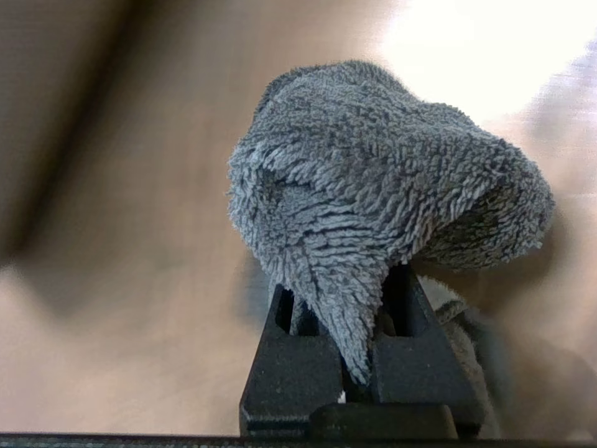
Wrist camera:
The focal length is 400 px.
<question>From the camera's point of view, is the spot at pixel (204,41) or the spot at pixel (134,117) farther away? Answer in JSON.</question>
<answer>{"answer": "spot at pixel (134,117)"}</answer>
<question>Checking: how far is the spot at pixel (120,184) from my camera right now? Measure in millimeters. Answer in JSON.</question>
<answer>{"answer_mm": 263}</answer>
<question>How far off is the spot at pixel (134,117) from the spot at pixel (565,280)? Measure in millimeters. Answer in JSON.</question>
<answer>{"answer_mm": 238}</answer>
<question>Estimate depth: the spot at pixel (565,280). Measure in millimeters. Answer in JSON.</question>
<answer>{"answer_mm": 138}</answer>
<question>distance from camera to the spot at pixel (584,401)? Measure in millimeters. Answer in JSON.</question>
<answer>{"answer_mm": 141}</answer>
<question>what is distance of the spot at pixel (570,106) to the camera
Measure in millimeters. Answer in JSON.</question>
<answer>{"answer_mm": 130}</answer>
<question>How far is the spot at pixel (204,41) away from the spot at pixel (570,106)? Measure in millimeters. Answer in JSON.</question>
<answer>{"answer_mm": 170}</answer>
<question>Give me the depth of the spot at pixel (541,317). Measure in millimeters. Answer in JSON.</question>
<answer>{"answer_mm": 144}</answer>
